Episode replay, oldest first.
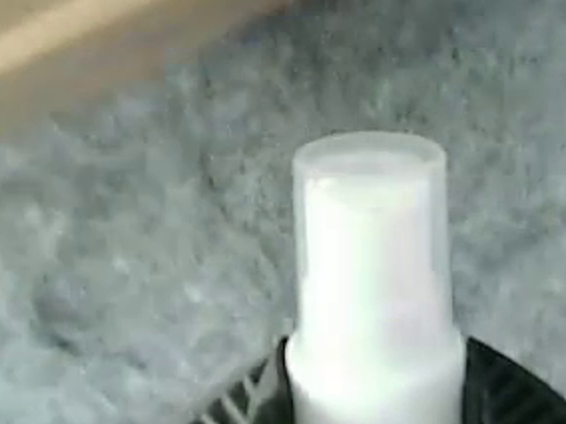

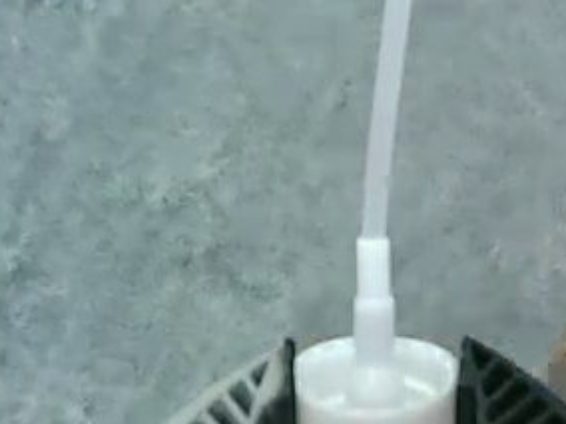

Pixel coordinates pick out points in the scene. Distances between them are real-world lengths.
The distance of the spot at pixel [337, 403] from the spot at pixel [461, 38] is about 17.6 cm.
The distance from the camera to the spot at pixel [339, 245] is 23.6 cm.
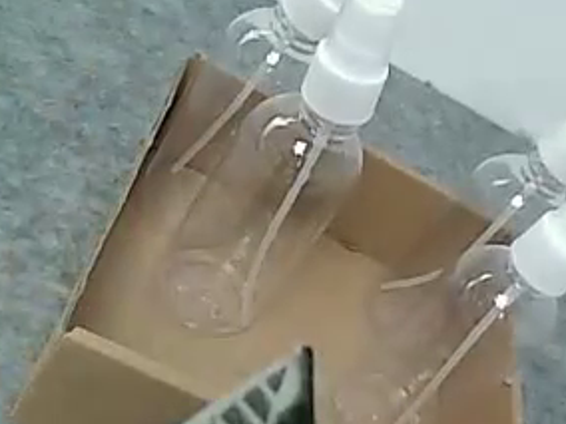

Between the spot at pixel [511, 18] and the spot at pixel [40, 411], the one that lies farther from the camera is the spot at pixel [511, 18].
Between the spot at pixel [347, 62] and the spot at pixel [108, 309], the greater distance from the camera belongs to the spot at pixel [108, 309].
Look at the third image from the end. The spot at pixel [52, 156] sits 18.5 cm from the camera.
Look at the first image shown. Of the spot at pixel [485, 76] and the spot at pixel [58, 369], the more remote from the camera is the spot at pixel [58, 369].
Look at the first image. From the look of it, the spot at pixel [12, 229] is 18.9 cm from the camera.
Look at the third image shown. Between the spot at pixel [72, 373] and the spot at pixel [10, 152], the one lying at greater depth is the spot at pixel [10, 152].
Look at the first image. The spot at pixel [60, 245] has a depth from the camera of 18.7 cm.
